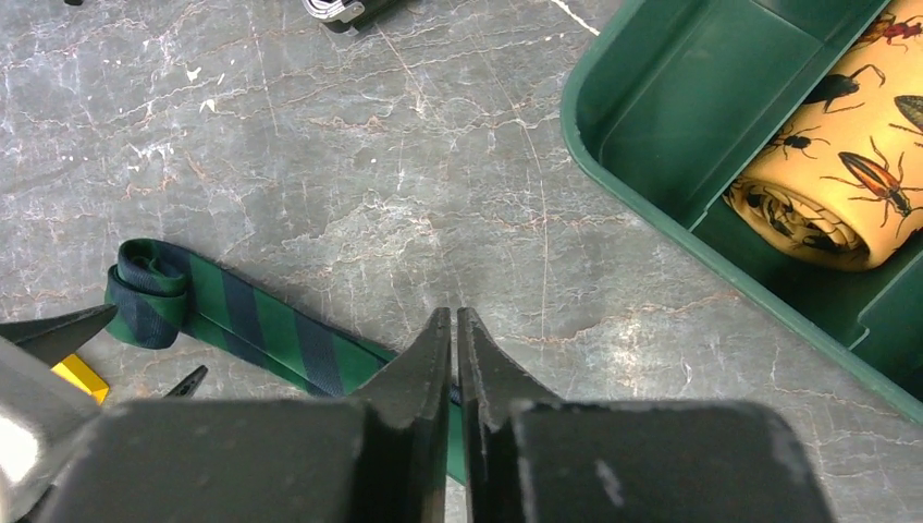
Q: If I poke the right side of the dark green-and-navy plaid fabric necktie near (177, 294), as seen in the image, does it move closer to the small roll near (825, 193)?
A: No.
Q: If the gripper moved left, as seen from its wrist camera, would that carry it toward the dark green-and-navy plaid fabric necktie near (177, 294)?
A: Yes.
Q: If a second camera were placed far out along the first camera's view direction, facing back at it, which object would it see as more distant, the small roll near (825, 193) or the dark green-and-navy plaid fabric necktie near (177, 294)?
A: The small roll.
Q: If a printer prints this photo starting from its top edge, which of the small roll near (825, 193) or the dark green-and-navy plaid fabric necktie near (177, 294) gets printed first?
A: The small roll.
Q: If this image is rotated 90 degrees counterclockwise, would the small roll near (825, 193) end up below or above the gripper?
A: Above.
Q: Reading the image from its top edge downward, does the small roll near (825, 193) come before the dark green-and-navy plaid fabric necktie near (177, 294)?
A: Yes.
